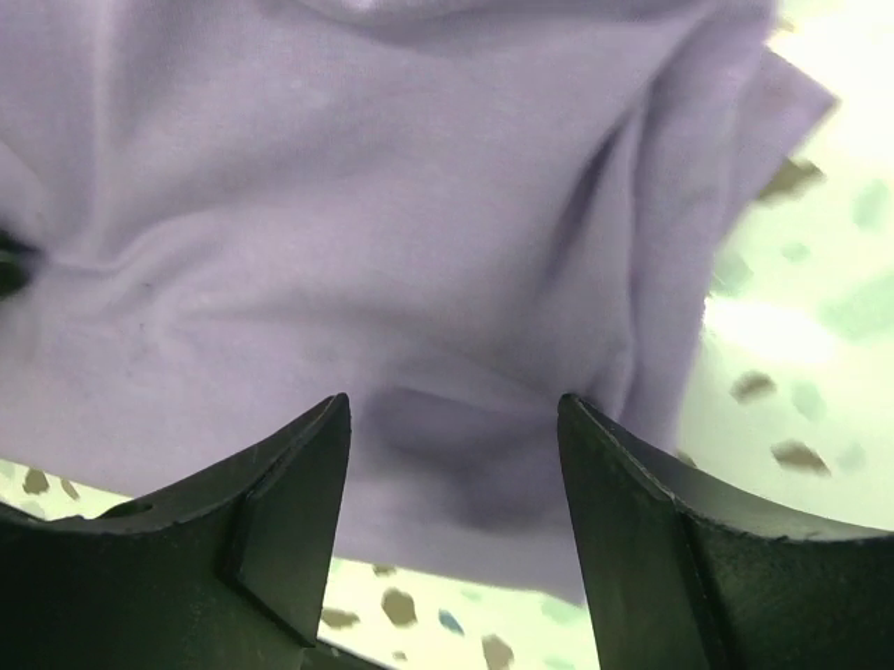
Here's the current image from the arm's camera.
(1) Would the hand remain short of the lavender cloth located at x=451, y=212 following a 74mm forward move along its axis? Write 1 for yes and 0 for no.
Solution: 0
(2) Within 30mm, is the end effector aimed at the lavender cloth? Write 1 for yes and 0 for no.
Solution: 0
